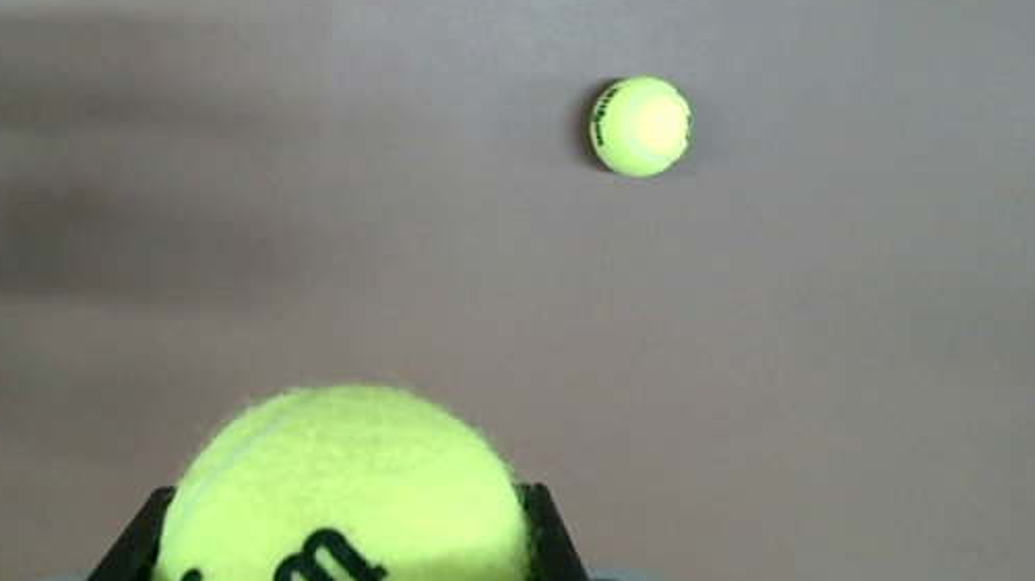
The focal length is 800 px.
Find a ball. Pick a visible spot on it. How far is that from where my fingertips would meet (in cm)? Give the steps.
Where the fingertips would meet: at (351, 515), depth ≈ 16.4 cm
Ball: at (341, 573), depth ≈ 10.8 cm
Forward = object depth - fingertip depth = 10.8 - 16.4 = -5.6 cm
Right of the fingertips ≈ 0.2 cm
Down from the fingertips ≈ -1.2 cm
Straight-line distance = √(forward² + right² + down²) = √((-5.6)² + 0.2² + (-1.2)²) = 5.7 cm
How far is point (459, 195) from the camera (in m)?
0.600
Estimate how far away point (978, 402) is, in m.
0.645
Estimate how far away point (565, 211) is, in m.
0.605
